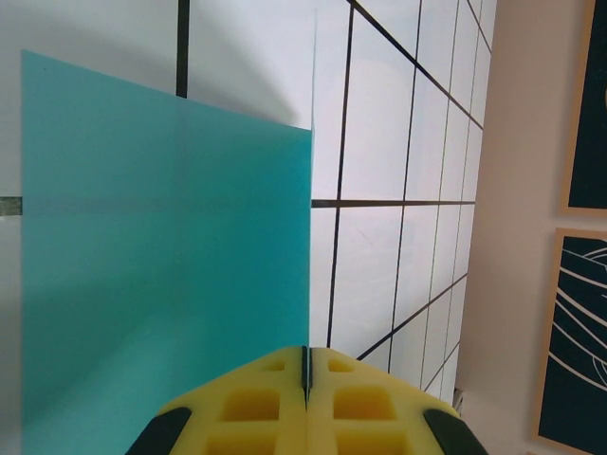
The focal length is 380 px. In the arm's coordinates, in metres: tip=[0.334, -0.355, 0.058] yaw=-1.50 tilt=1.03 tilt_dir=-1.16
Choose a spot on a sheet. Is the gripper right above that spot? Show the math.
Sheet: at (161, 265)
Going straight down, the gripper lands at: (180, 323)
Gap right in the picture ≈ -0.006 m
Gap up in the picture ≈ 0.020 m
Picture right, in the arm's axes = (cos(yaw), sin(yaw)) = (cos(-1.50), sin(-1.50)) = (0.071, -0.997)
Picture up, in the arm's axes = (-sin(yaw), cos(yaw)) = (0.997, 0.071)
Move = gap right × picture right + gap up × picture up = -0.006 × (0.071, -0.997) + 0.020 × (0.997, 0.071) = (0.020, 0.007) m
New position = tip + move = (0.334, -0.355) + (0.020, 0.007) = (0.354, -0.348) m
Distance to move = √(0.020² + 0.007²) = 0.021 m
Lined up (within 0.02 m)? 0.021 ≥ 0.02, so no
